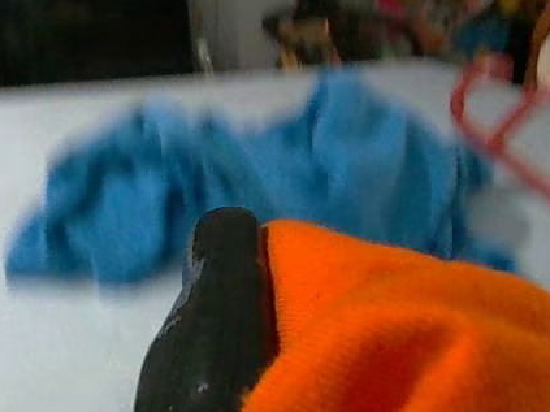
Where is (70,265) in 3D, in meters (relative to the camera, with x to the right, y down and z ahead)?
(-0.132, 0.039, 0.330)

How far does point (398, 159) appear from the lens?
1.120ft

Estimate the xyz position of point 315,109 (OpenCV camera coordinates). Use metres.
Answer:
(0.027, -0.066, 0.365)

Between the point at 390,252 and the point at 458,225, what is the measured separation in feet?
0.99

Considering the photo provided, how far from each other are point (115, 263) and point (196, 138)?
93 mm

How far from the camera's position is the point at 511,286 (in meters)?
0.07

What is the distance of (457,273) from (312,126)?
288 millimetres

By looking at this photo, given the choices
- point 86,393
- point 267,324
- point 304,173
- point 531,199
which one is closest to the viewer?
point 267,324

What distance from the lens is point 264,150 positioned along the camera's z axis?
0.32 metres

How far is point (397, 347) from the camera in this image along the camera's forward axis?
0.203 feet

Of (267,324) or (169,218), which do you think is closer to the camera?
(267,324)

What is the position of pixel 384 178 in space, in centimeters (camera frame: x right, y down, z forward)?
(6.5, -1.6, 32.4)

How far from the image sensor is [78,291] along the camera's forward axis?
12.70 inches

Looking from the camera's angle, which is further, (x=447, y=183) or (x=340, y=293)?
(x=447, y=183)

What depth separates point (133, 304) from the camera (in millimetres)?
312

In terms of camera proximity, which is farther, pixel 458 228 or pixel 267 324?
pixel 458 228

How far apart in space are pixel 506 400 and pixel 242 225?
0.137ft

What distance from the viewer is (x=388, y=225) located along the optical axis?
0.32 metres

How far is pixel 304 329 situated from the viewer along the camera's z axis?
63 millimetres

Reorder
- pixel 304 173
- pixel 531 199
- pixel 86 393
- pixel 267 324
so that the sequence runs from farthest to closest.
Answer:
pixel 531 199 → pixel 304 173 → pixel 86 393 → pixel 267 324

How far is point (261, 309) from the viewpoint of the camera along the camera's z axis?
6.5 cm

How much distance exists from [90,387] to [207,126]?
0.17 meters
